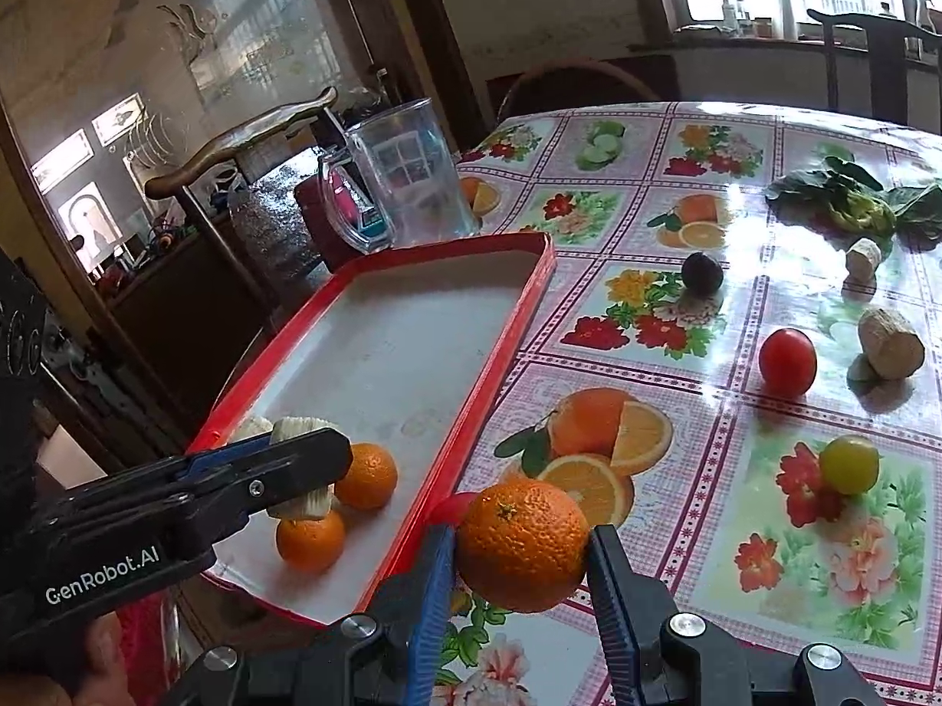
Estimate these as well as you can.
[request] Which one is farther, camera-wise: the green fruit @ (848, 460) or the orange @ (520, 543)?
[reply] green fruit
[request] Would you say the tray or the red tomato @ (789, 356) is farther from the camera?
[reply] tray
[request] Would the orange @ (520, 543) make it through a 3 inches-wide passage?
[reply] yes
